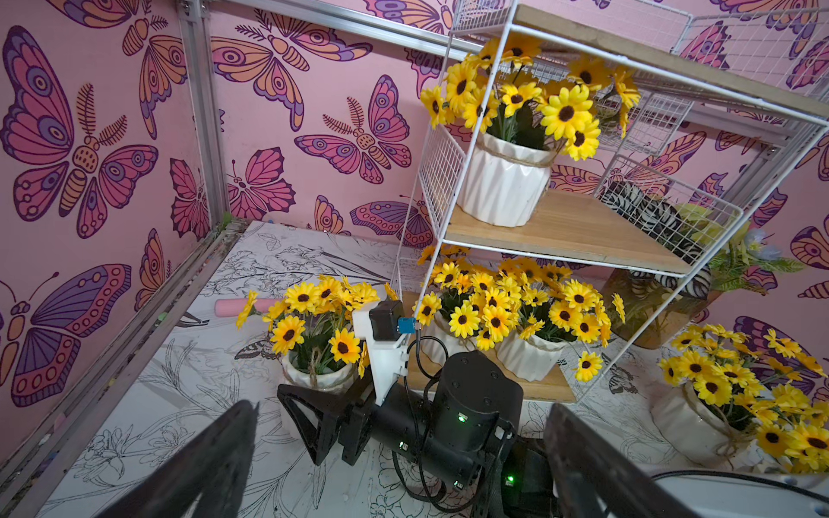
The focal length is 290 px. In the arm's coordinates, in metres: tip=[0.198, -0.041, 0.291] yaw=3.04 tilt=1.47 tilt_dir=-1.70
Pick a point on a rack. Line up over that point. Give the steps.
Rack: at (634, 232)
Spot straight below the gripper: below the image
Gap right in the image ~ 0.320 m
Gap up in the image ~ 0.278 m
Image right, in the arm's axes = (cos(yaw), sin(yaw)) = (cos(3.04), sin(3.04)) = (-0.995, 0.101)
Image up, in the arm's axes = (-sin(yaw), cos(yaw)) = (-0.101, -0.995)
Move = gap right * image right + gap up * image up = 0.320 * (-0.995, 0.101) + 0.278 * (-0.101, -0.995) = (-0.346, -0.244) m
New position = tip + move = (0.198, -0.041) + (-0.346, -0.244) = (-0.148, -0.285) m
Length of the move = sqrt((-0.346)**2 + (-0.244)**2) = 0.423 m
Lined up already (within 0.02 m)? 0.423 >= 0.02, so no
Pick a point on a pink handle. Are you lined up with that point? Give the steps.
Pink handle: at (229, 306)
Spot straight below the gripper: below the image
Gap right in the image ~ -0.209 m
Gap up in the image ~ 0.283 m
Image right, in the arm's axes = (cos(yaw), sin(yaw)) = (cos(3.04), sin(3.04)) = (-0.995, 0.101)
Image up, in the arm's axes = (-sin(yaw), cos(yaw)) = (-0.101, -0.995)
Move = gap right * image right + gap up * image up = -0.209 * (-0.995, 0.101) + 0.283 * (-0.101, -0.995) = (0.179, -0.303) m
New position = tip + move = (0.198, -0.041) + (0.179, -0.303) = (0.377, -0.344) m
Length of the move = sqrt(0.179**2 + (-0.303)**2) = 0.352 m
Lined up (within 0.02 m)? 0.352 >= 0.02, so no
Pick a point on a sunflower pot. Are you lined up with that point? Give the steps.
Sunflower pot: at (507, 175)
Spot straight below the gripper: below the image
Gap right in the image ~ 0.105 m
Gap up in the image ~ 0.230 m
Image right, in the arm's axes = (cos(yaw), sin(yaw)) = (cos(3.04), sin(3.04)) = (-0.995, 0.101)
Image up, in the arm's axes = (-sin(yaw), cos(yaw)) = (-0.101, -0.995)
Move = gap right * image right + gap up * image up = 0.105 * (-0.995, 0.101) + 0.230 * (-0.101, -0.995) = (-0.128, -0.218) m
New position = tip + move = (0.198, -0.041) + (-0.128, -0.218) = (0.070, -0.259) m
Length of the move = sqrt((-0.128)**2 + (-0.218)**2) = 0.253 m
Lined up (within 0.02 m)? 0.253 >= 0.02, so no
